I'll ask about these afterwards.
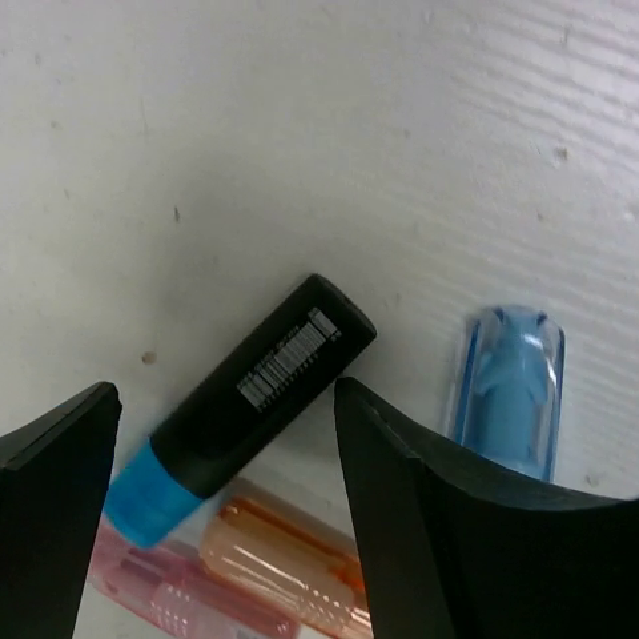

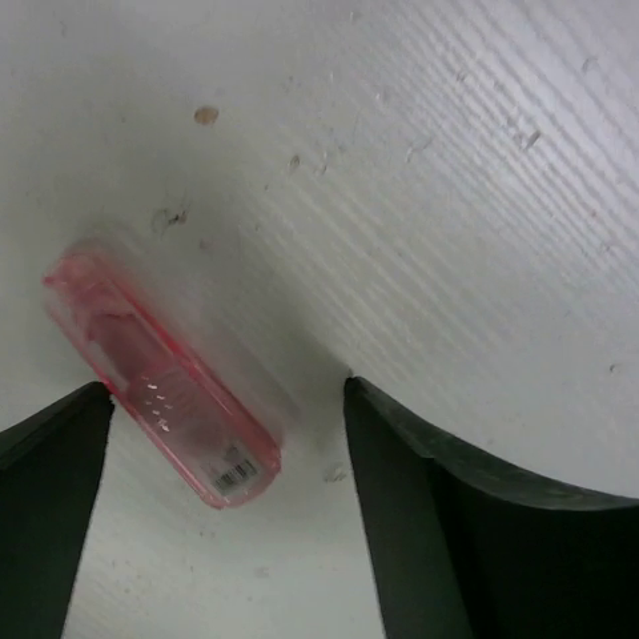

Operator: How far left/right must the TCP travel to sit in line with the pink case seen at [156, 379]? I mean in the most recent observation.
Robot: 1.9 centimeters left
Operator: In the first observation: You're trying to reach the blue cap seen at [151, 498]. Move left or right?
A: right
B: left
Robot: B: left
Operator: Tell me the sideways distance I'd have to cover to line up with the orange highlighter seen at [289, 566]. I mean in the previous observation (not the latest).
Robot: 1.8 centimeters right
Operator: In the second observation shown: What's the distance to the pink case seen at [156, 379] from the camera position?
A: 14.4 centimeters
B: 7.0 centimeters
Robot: A: 14.4 centimeters
